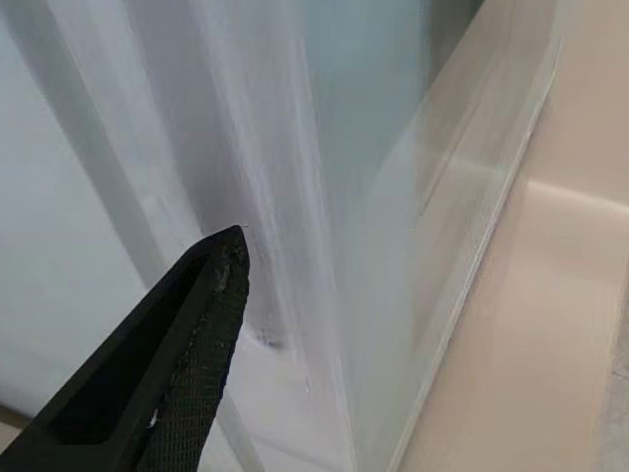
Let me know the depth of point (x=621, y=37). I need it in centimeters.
The depth is 56 centimeters.
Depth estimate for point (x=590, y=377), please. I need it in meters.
Looks like 0.35 meters.
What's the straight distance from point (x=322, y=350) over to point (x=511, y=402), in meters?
Approximately 0.22 meters.
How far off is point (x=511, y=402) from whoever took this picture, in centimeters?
34 centimeters, roughly.
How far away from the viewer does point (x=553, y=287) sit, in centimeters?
The camera is 39 centimeters from point (x=553, y=287).
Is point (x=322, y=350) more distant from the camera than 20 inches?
no
